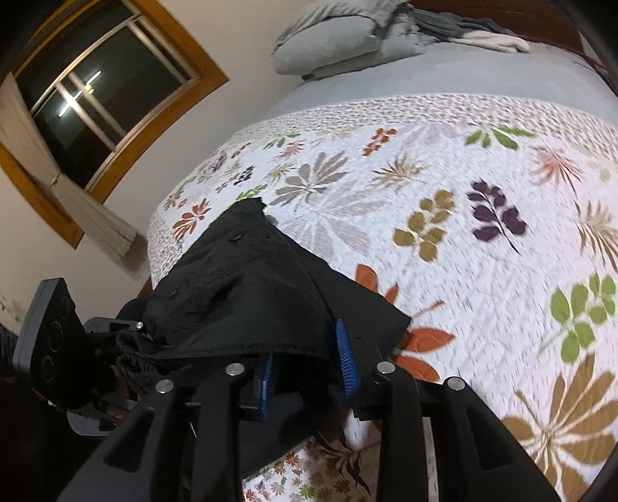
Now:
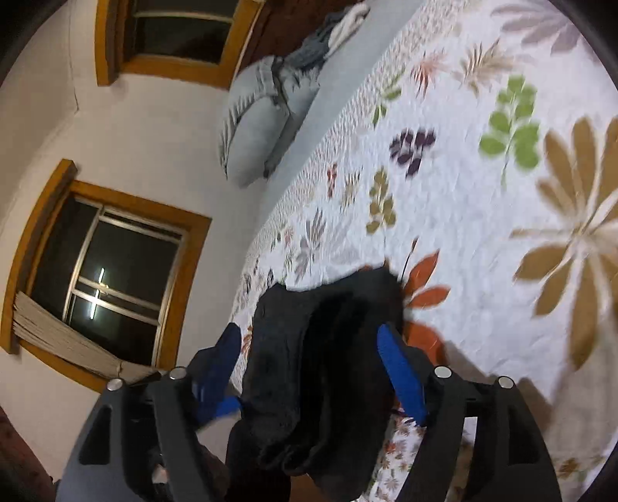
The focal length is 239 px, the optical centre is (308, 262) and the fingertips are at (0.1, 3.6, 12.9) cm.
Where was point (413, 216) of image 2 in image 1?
[454, 275]
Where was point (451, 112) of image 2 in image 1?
[552, 232]
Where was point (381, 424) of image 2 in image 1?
[293, 436]
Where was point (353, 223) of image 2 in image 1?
[381, 210]
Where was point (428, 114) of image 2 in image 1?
[533, 204]
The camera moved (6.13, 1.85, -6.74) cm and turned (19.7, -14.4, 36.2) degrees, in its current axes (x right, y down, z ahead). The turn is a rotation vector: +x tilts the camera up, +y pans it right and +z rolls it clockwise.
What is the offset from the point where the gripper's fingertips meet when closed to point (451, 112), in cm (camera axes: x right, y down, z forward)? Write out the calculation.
Same point in image 1: (552, 232)
Lens distortion: too large to triangulate
Depth by eye ≈ 16.7 cm
Right of the camera ≈ 14.0 cm
Down from the camera ≈ -14.6 cm
From the fingertips = (right, down, depth) - fingertips = (14.0, -14.6, 16.7) - (0.1, 3.6, 12.9) = (13.9, -18.2, 3.8) cm
Between the fingers? no
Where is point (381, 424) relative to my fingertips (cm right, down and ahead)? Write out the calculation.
Same point in image 1: (293, 436)
Lens distortion: too large to triangulate
Depth by eye ≈ 15.1 cm
Right of the camera ≈ 5.8 cm
Down from the camera ≈ 12.8 cm
From the fingertips = (right, down, depth) - fingertips = (5.8, 12.8, 15.1) - (0.1, 3.6, 12.9) = (5.7, 9.2, 2.2) cm
Between the fingers? no
